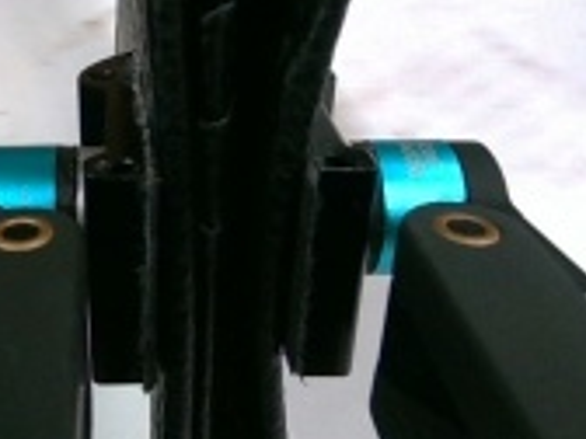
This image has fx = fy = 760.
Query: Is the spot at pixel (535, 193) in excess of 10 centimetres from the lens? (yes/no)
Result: yes
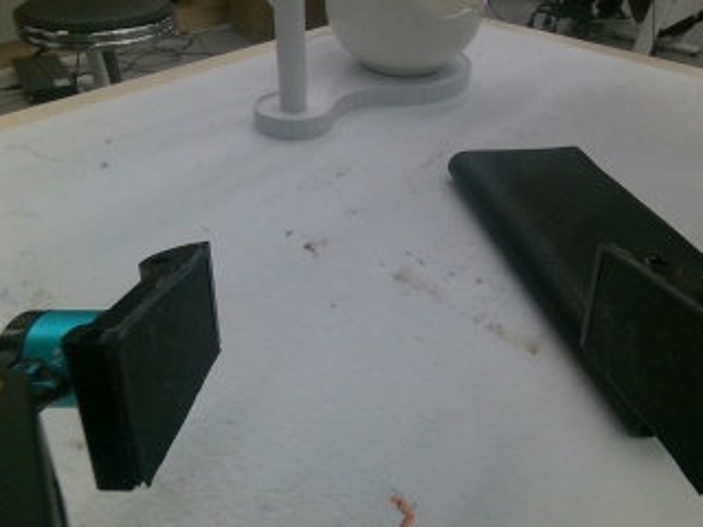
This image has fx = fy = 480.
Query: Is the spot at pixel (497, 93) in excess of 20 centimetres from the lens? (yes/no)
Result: yes
